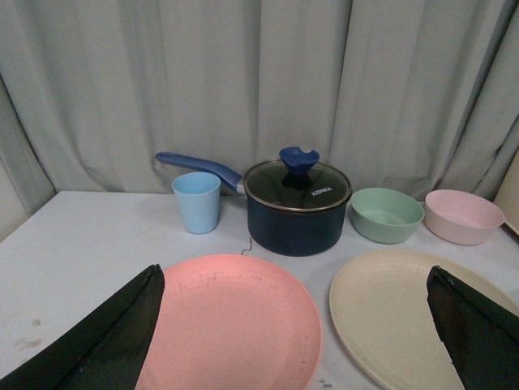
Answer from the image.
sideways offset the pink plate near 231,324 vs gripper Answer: 4.2 centimetres to the left
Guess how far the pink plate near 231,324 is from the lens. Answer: 38.8 centimetres
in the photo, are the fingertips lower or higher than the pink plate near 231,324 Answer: higher
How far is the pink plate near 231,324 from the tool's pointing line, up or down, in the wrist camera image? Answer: 25.4 centimetres down
